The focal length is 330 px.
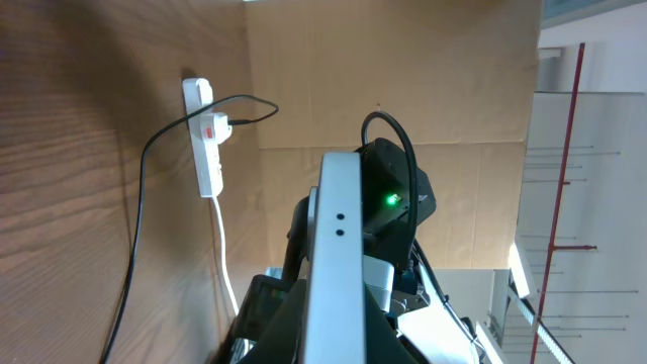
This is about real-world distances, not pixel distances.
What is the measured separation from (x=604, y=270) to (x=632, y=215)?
562 millimetres

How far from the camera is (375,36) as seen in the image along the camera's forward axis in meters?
0.88

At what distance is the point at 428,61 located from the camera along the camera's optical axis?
0.88m

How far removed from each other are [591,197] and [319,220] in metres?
3.64

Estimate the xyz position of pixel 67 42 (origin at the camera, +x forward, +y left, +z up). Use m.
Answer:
(0.309, 0.246, 0.132)

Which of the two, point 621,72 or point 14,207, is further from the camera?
point 621,72

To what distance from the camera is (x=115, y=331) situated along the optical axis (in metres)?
0.36

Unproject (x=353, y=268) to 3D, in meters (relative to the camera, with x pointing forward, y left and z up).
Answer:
(0.079, -0.007, -0.021)

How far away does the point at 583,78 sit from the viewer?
2597mm

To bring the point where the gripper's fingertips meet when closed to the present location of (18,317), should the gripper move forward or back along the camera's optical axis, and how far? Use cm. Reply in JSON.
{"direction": "forward", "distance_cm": 16.2}

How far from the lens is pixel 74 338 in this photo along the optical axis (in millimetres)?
307

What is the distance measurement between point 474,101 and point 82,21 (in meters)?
0.86

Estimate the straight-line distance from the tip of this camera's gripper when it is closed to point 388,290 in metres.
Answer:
0.07

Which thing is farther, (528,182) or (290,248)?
(528,182)

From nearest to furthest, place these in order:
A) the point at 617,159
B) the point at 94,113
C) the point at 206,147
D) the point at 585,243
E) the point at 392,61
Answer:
the point at 94,113, the point at 206,147, the point at 392,61, the point at 617,159, the point at 585,243

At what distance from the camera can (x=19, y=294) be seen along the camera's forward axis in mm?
258

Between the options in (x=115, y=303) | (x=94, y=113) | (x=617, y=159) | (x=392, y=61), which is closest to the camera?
(x=94, y=113)

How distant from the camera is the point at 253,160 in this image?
0.93 m

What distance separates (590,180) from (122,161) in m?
3.53

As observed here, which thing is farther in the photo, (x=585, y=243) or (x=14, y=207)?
(x=585, y=243)

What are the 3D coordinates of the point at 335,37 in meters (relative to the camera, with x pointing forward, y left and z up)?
(0.887, -0.024, 0.391)

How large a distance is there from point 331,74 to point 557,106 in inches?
103.74

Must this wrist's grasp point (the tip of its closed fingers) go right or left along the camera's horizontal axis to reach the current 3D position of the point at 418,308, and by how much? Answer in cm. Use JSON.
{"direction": "right", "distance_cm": 8.5}

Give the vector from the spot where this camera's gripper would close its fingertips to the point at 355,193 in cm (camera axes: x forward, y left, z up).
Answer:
(0.3, -1.0, 3.0)

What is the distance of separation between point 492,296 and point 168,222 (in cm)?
383.1

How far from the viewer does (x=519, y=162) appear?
925mm

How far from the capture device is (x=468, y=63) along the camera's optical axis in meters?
0.86
